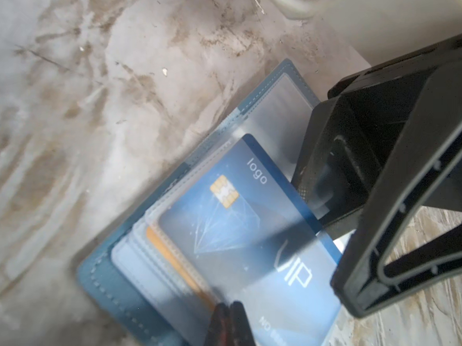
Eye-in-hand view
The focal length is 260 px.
Q: Give the fingertip-relative position of the card holder located at (109, 288), gripper frame. Reply in plain English.
A: Getting the fingertips onto the card holder located at (109, 288) requires moving 1.5 in to the left, 0.8 in up and 0.2 in back.
